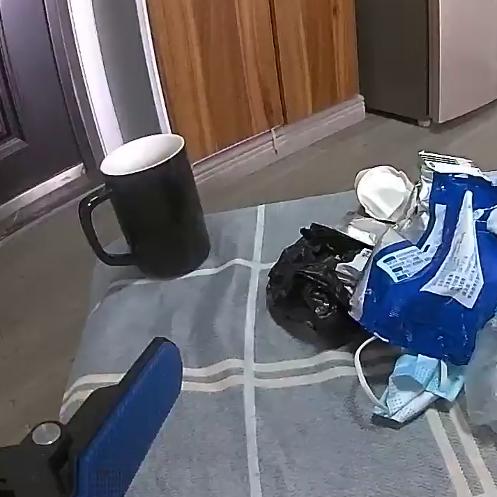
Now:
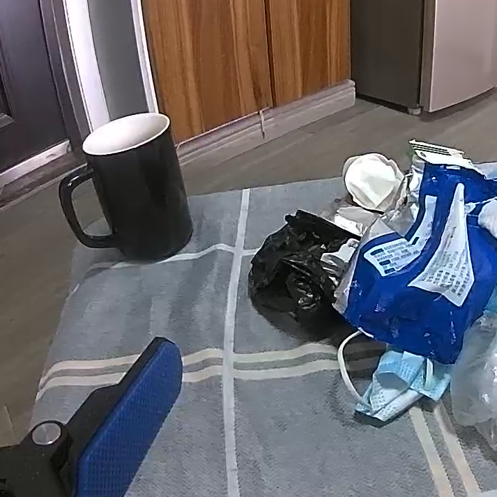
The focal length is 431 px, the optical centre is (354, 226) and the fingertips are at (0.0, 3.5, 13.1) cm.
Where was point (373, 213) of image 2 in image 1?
[386, 223]
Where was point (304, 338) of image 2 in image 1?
[322, 346]
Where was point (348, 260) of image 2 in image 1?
[362, 269]
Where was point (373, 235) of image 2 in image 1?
[385, 243]
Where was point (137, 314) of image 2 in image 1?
[159, 329]
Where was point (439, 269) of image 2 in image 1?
[450, 274]
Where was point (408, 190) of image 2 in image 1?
[418, 200]
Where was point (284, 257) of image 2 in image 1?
[300, 269]
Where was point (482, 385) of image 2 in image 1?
[495, 383]
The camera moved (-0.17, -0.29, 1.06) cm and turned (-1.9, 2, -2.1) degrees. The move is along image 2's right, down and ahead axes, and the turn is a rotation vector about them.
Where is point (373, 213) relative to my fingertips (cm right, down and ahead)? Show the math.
Same point in image 1: (386, 223)
Lens distortion: small
Without the rotation = (386, 223) rotated by (1.9, -2, 2.1) degrees = (371, 210)
Parallax in y = 210 - 213 = -3 px, too small to triangulate
Depth by eye ~ 37.1 cm
Right of the camera = (x - centre x) * depth / focal length = (373 - 354) * 37.1 / 431 = 1.6 cm
Down from the camera = (y - centre y) * depth / focal length = (213 - 226) * 37.1 / 431 = -1.1 cm
Offset = (right, down, depth) - fingertips = (1.6, -1.1, 37.1) - (0.0, 3.5, 13.1) = (1.6, -4.6, 24.0) cm
Would the fingertips close on that exact spot? no
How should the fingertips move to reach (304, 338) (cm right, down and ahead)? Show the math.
Same point in image 1: (322, 346)
Lens distortion: small
Without the rotation = (322, 346) rotated by (1.9, -2, 2.1) degrees = (303, 330)
Parallax in y = 330 - 338 = -8 px, too small to triangulate
Depth by eye ~ 29.4 cm
Right of the camera ~ -3.6 cm
Down from the camera ~ 7.9 cm
Offset = (right, down, depth) - fingertips = (-3.6, 7.9, 29.4) - (0.0, 3.5, 13.1) = (-3.6, 4.4, 16.3) cm
Would the fingertips close on that exact spot? no
